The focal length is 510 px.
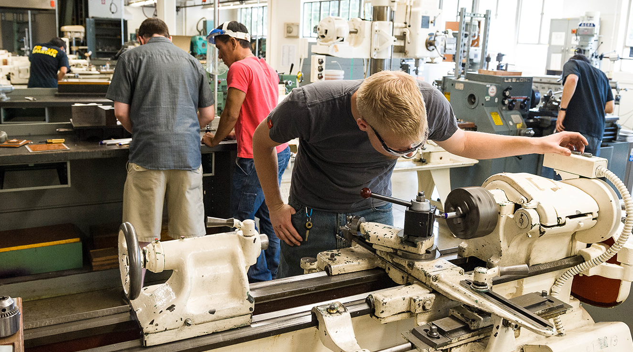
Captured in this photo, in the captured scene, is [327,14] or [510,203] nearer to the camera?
[510,203]

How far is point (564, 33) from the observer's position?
21.8ft

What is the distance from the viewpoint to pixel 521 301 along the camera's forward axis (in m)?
1.06

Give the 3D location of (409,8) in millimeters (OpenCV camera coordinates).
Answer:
(523, -943, 2890)

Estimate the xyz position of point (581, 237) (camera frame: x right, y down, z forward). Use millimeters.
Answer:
(659, 154, 1283)

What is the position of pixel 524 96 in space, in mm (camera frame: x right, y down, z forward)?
(1482, -567, 3667)

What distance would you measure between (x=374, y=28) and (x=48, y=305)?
2.08m

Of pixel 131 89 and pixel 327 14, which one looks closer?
pixel 131 89

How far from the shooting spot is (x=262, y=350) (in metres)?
0.97

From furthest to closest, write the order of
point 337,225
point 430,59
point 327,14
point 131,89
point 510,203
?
point 327,14 → point 430,59 → point 131,89 → point 337,225 → point 510,203

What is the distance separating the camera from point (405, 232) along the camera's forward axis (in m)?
1.12

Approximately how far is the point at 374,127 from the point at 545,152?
0.54 meters

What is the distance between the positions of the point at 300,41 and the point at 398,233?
4010mm

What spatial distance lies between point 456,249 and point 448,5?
8.71m

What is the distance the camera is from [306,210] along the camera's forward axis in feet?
4.78

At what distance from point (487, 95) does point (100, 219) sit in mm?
2573

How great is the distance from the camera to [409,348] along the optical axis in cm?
93

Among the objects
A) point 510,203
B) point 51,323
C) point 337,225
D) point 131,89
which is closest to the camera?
point 51,323

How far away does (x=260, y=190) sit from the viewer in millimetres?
2345

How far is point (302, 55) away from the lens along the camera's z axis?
4.87 metres

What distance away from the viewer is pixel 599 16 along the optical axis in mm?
6308

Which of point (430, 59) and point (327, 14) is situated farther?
point (327, 14)

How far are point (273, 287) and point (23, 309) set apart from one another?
173 centimetres
